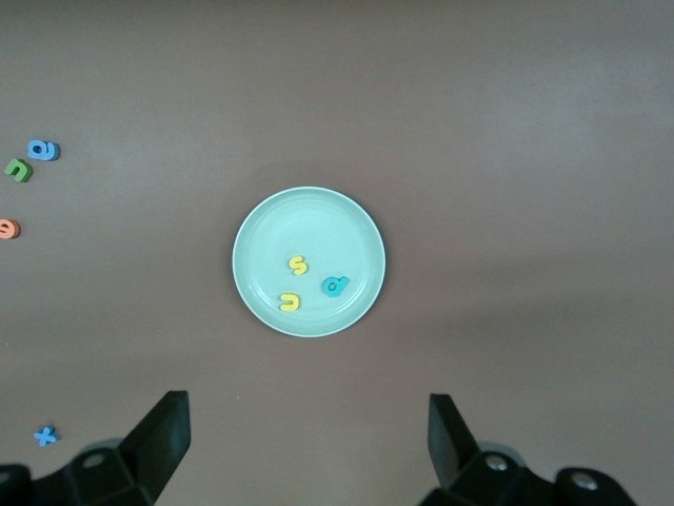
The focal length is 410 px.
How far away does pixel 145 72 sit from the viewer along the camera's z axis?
0.515 meters

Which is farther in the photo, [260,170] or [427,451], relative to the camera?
[427,451]

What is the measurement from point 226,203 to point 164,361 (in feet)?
0.785

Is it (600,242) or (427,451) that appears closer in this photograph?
(600,242)

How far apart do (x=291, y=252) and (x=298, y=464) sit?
31.7 centimetres

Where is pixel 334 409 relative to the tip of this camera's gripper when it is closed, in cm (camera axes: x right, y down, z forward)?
(0.3, 16.4, 42.3)

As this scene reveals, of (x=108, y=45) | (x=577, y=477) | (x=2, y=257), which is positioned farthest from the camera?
(x=2, y=257)

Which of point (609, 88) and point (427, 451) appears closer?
point (609, 88)

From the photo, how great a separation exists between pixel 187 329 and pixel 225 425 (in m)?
0.152

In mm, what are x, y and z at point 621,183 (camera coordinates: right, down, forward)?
(385, -96, 550)

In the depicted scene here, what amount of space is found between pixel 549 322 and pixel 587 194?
184 millimetres

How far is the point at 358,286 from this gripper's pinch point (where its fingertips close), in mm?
392

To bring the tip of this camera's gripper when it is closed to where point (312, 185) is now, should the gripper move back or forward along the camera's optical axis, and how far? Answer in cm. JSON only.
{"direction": "forward", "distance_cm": 37.7}

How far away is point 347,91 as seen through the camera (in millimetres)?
524

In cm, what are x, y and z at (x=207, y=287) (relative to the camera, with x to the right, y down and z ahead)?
(-18.0, 4.5, 55.7)

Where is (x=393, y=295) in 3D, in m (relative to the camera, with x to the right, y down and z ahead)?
(0.074, 0.057, 0.564)

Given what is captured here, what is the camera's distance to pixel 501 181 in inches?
21.49

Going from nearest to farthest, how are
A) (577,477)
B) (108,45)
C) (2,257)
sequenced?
(577,477) < (108,45) < (2,257)

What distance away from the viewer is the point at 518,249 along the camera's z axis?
559mm

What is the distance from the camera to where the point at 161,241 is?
0.546m

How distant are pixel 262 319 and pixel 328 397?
0.503 feet

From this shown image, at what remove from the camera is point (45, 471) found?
591 mm

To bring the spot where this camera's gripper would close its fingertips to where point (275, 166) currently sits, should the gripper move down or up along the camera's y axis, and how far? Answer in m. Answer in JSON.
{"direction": "up", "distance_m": 0.176}

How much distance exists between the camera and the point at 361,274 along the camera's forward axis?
1.813 feet

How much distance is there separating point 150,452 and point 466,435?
9.1 cm

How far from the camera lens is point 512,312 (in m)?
0.572

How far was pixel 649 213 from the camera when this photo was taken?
0.557 meters
